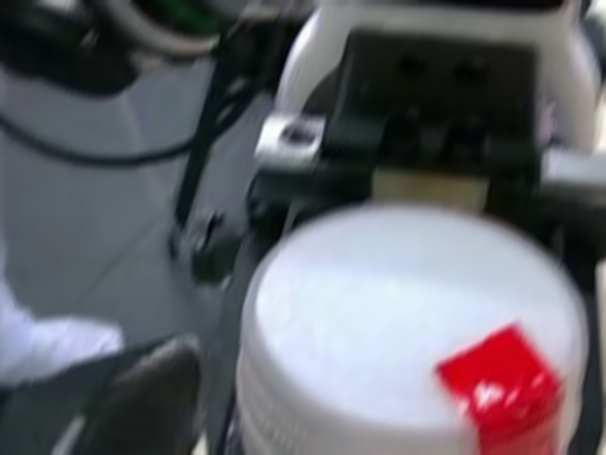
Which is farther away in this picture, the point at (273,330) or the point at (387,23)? The point at (387,23)
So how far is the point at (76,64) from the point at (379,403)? 11.2 inches
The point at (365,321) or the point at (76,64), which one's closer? The point at (365,321)
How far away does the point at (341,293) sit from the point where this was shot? 3.6 inches
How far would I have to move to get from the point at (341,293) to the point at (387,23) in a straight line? 2.8 inches
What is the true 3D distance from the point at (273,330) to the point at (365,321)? 0.4 inches
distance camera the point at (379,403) 3.1 inches
